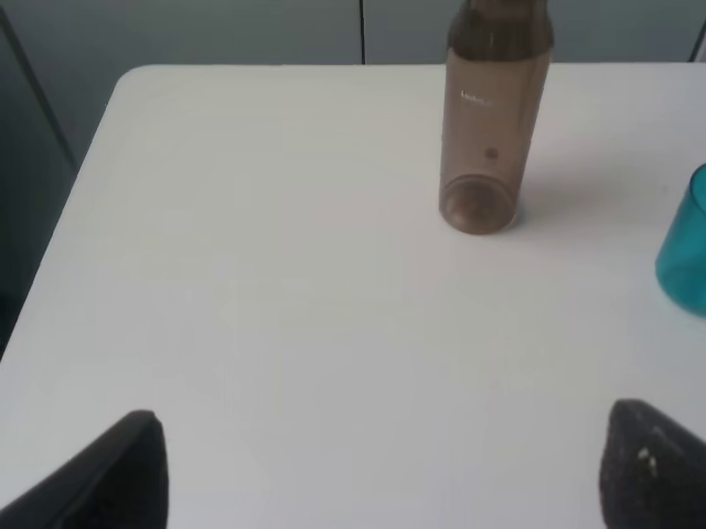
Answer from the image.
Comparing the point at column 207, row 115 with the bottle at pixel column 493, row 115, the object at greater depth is the point at column 207, row 115.
